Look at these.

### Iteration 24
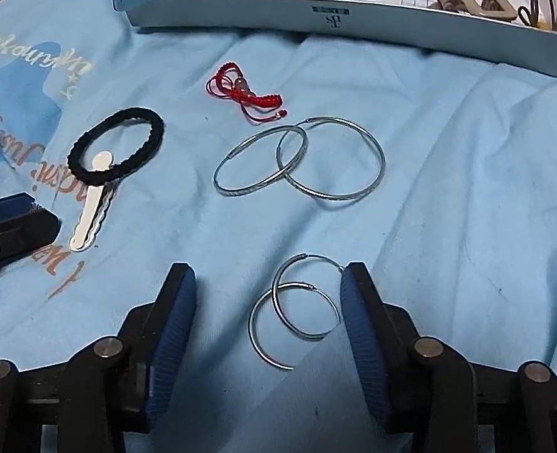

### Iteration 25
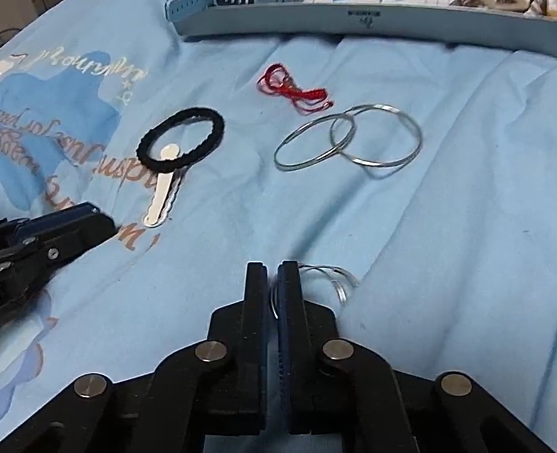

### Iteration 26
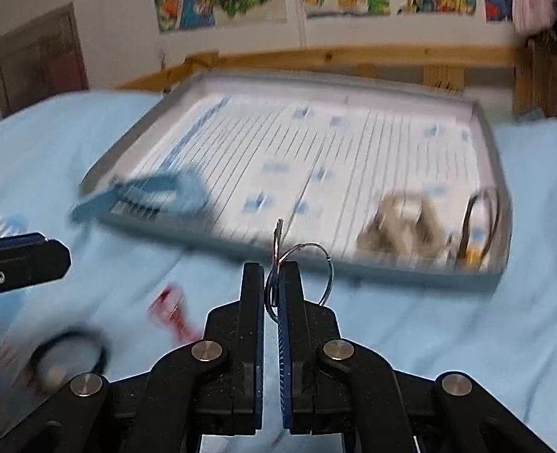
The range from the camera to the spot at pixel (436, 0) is 88.1 centimeters.
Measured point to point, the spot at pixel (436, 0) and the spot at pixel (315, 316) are 110.1 centimeters apart.
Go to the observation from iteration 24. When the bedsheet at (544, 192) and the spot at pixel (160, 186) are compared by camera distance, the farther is the spot at pixel (160, 186).
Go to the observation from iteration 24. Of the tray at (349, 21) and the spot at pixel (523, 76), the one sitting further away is the tray at (349, 21).
